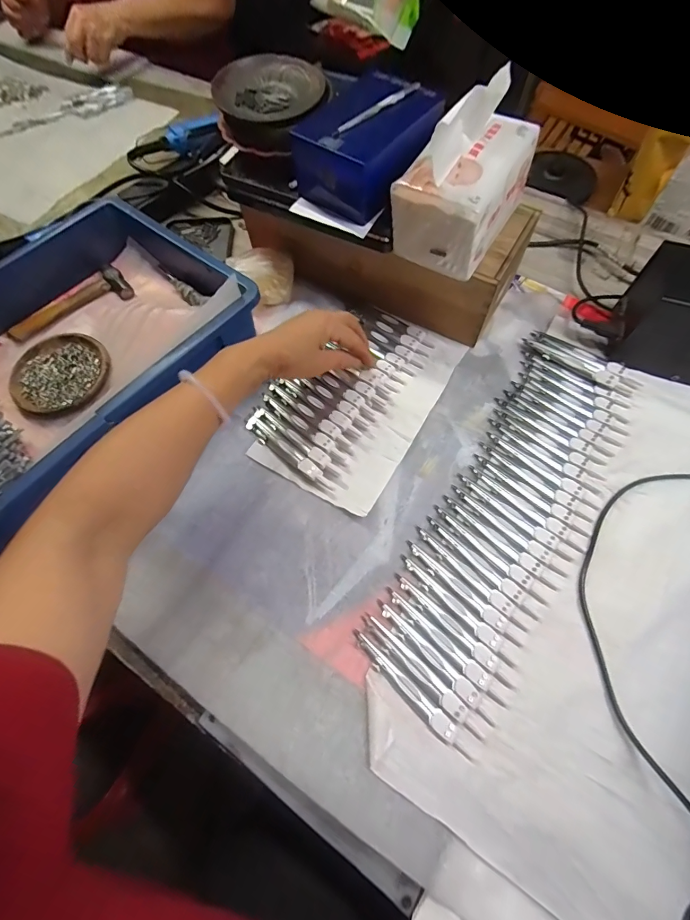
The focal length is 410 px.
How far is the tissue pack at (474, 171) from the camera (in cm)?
39.1
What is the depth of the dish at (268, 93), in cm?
43.6
